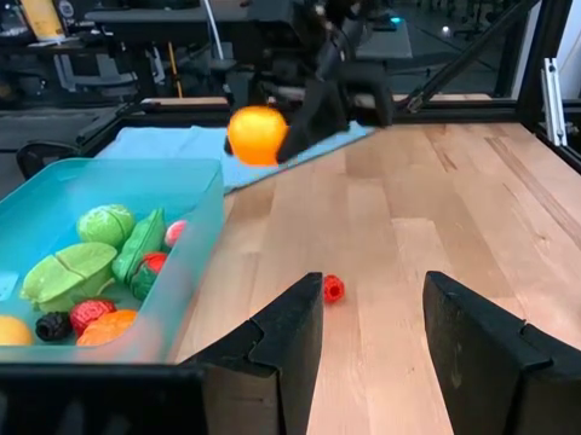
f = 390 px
Suppose a robot labels objects in order along a horizontal pass, and the red strawberry at (87,312) gets an earlier label than the orange fruit at (257,131). Did it start at the left or right?
Options: left | right
left
If you slide a card upward over the picture from the bottom, which of the orange fruit at (257,131) or the red strawberry at (87,312) disappears later?
Options: the red strawberry | the orange fruit
the orange fruit
Which has fewer pixel columns between it and the image's left edge: the orange fruit at (257,131) or the red strawberry at (87,312)?
Options: the red strawberry | the orange fruit
the red strawberry
